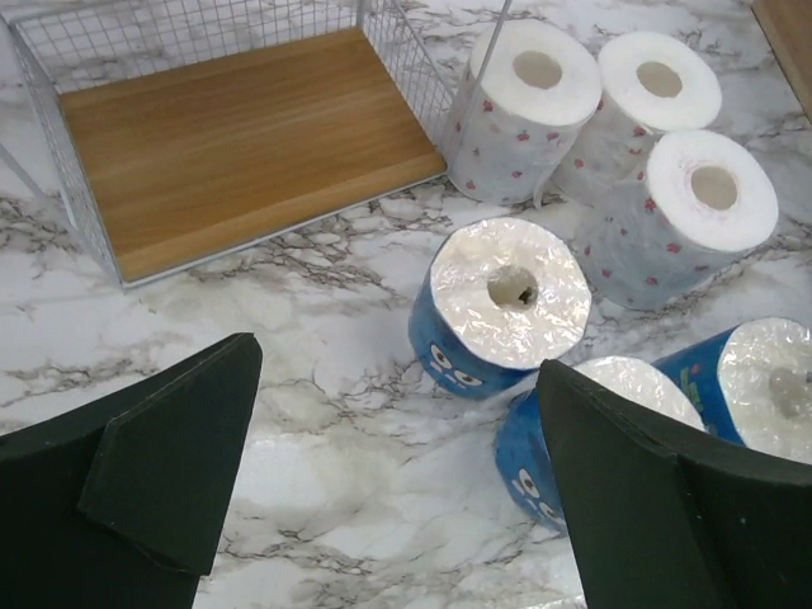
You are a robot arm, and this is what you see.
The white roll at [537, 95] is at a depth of 0.38 meters.
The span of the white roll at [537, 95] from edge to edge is 0.10 meters.
